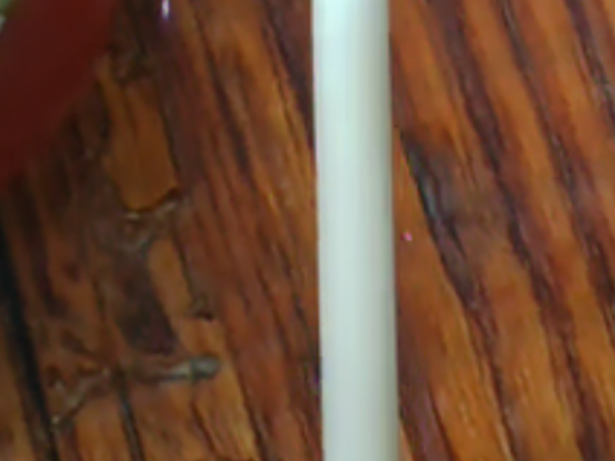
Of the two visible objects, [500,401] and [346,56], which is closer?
[346,56]

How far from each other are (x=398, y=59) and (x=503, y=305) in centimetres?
8.1

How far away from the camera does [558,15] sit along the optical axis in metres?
0.40

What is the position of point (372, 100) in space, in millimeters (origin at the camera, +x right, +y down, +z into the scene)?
(8, -17, 167)

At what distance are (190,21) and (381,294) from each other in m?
0.25

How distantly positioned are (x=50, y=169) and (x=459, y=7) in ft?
0.43

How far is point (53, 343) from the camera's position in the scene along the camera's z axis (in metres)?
0.40

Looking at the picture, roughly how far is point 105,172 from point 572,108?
5.61 inches

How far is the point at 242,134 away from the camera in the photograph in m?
0.40

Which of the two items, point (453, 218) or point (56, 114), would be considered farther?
point (453, 218)

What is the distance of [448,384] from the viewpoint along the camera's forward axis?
0.40 metres

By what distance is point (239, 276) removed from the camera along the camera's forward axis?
39.8cm

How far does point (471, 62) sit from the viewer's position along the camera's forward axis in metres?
0.40

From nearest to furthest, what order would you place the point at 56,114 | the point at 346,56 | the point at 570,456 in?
the point at 346,56 < the point at 56,114 < the point at 570,456

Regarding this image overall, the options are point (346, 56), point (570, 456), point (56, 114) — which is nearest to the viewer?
point (346, 56)

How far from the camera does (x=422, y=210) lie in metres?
0.40

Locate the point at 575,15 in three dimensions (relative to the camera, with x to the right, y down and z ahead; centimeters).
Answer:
(8.1, -6.5, 39.5)

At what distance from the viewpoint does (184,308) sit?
39.9 cm

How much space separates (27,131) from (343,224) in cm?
19.2

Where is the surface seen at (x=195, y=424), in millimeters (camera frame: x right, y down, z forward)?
(-34, 59, 399)

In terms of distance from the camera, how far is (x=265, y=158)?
1.305ft

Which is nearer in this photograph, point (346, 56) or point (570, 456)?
point (346, 56)
